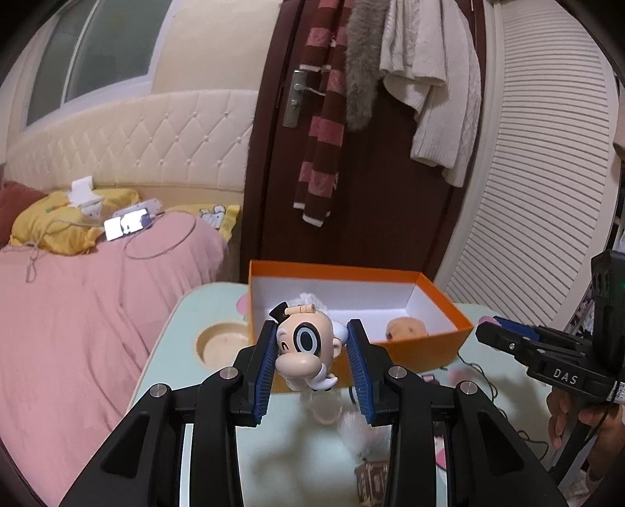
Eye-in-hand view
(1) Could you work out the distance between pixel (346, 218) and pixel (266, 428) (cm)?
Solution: Around 72.3 centimeters
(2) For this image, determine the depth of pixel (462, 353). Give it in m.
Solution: Around 0.275 meters
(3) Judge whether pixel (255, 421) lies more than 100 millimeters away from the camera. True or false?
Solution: False
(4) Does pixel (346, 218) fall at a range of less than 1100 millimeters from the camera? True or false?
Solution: True
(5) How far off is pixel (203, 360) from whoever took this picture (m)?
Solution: Around 0.213 meters
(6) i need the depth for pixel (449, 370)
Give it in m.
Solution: Around 0.244 meters
